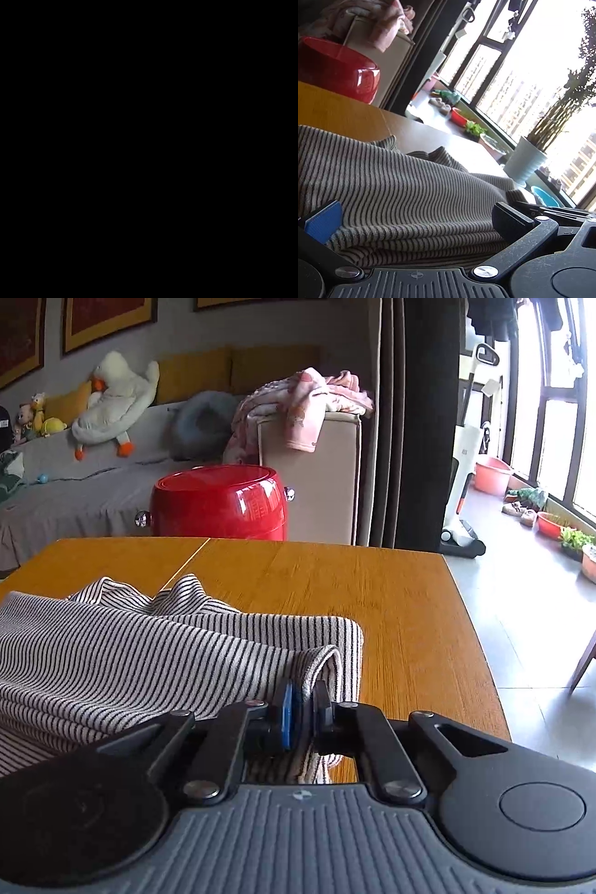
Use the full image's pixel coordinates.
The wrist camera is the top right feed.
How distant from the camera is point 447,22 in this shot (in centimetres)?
130.1

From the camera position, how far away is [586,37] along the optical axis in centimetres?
178.4

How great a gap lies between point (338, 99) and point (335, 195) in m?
0.245

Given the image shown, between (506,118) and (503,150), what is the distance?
1.761ft

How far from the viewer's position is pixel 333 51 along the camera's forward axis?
1.557 ft

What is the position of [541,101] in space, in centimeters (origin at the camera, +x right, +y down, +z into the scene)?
(108.3, -52.4, 247.5)

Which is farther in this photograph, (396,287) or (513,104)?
(513,104)

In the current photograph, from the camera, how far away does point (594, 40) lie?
1705mm

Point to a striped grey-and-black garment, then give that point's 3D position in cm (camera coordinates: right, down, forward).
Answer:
(390, 191), at (-4.4, 3.3, 17.8)

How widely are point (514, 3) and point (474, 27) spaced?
1.337 metres

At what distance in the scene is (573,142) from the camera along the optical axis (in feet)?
6.530

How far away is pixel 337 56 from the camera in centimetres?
45.3

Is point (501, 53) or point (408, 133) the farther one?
point (501, 53)

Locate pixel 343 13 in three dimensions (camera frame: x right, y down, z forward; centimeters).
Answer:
(-35.3, -48.5, 67.2)

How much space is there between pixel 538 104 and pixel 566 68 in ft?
1.750

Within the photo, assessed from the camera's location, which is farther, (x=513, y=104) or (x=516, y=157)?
(x=513, y=104)

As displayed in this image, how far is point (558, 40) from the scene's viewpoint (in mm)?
2339

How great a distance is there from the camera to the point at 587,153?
1875 mm
